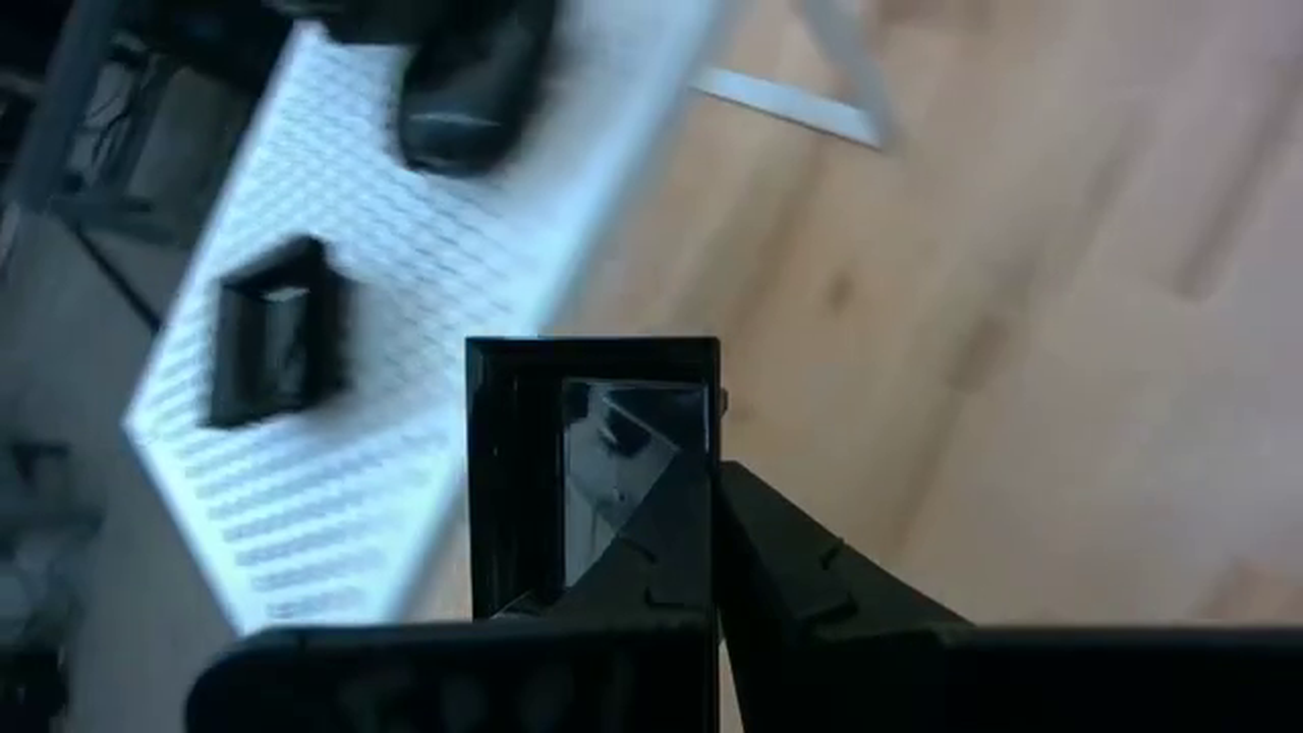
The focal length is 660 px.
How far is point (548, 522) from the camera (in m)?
0.13
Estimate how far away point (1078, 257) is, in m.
0.26
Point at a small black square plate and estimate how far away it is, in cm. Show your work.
Location: (277, 349)
Endpoints: (275, 413), (279, 246)
Size in pixels = √((279 − 275)² + (413 − 246)²) = 167 px
Actual size ≈ 6.2 cm
Distance from the camera = focal length × actual size / size in pixels = 660 × 6.2 / 167 = 24.5 cm
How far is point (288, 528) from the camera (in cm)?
25.1
